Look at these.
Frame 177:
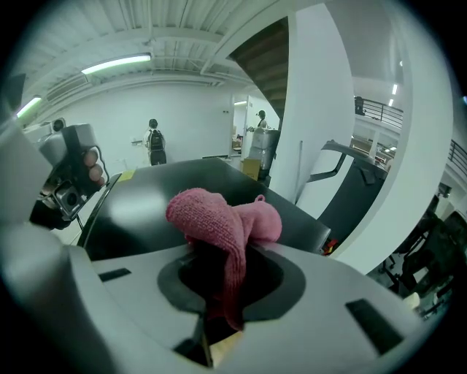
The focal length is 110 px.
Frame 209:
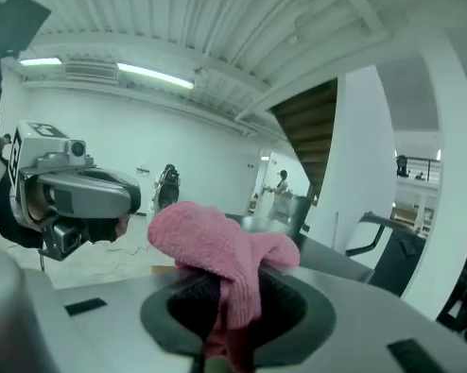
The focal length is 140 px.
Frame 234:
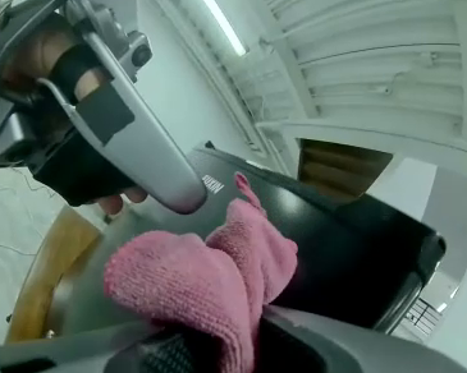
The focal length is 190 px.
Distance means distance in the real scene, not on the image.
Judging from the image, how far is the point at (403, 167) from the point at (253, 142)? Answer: Best guess: 2.63 m.
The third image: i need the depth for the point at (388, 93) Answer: It's roughly 1.42 m from the lens.
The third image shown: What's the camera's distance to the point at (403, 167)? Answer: Estimated at 1.46 m.
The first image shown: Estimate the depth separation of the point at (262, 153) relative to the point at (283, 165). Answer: 1.20 m behind.
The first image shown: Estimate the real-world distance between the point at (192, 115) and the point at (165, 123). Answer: Just about 0.79 m.
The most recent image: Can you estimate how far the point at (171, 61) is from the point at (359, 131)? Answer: Straight line: 3.02 m.
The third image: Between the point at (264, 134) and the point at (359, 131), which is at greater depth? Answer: The point at (264, 134) is more distant.
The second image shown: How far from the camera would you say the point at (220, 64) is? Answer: Estimated at 1.69 m.
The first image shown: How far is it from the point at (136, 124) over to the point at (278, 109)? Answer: 3.65 m
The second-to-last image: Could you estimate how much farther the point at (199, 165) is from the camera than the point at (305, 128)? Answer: Approximately 1.15 m.
